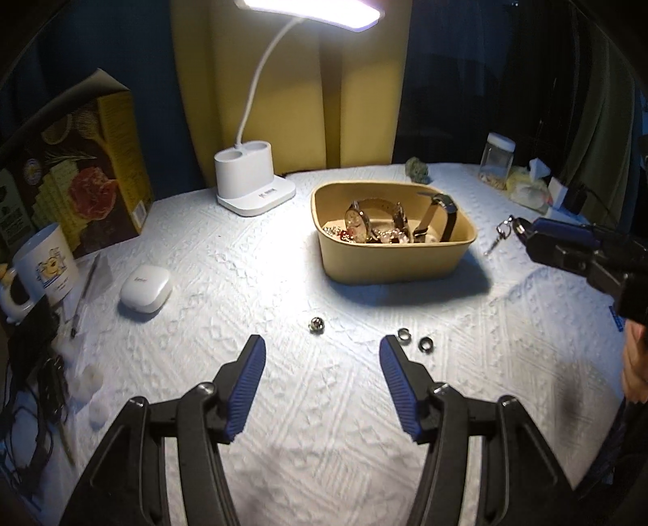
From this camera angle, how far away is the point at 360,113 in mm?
357

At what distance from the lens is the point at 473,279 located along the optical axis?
0.24 metres

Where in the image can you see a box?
(81, 170)

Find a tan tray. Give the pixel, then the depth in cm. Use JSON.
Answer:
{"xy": [389, 259], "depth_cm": 20.6}

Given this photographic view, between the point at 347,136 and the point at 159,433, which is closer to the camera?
the point at 159,433

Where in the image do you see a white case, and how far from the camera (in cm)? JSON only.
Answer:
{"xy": [145, 288], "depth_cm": 19.7}

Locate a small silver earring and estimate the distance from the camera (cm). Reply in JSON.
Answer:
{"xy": [316, 324], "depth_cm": 20.1}

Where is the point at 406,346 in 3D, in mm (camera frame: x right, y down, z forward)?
(71, 58, 192)

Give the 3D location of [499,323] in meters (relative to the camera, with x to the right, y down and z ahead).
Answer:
(0.181, 0.049, 0.202)

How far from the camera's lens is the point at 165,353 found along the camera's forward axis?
17.7cm

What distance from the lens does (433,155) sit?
0.50 meters

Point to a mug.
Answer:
(40, 271)

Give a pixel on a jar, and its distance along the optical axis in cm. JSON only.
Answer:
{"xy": [496, 160], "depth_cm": 38.4}

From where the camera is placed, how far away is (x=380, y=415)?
0.504 ft

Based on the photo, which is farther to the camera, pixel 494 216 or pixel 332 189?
pixel 494 216

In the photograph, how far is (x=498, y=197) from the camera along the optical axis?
39.2 centimetres

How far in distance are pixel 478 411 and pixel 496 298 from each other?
0.699 feet

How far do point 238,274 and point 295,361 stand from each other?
0.11 meters

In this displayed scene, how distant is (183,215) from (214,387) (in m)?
0.33

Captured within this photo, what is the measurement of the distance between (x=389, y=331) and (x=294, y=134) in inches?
13.54

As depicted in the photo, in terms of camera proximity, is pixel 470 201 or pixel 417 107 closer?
pixel 470 201

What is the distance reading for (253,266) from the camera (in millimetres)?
253

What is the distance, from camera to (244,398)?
83mm
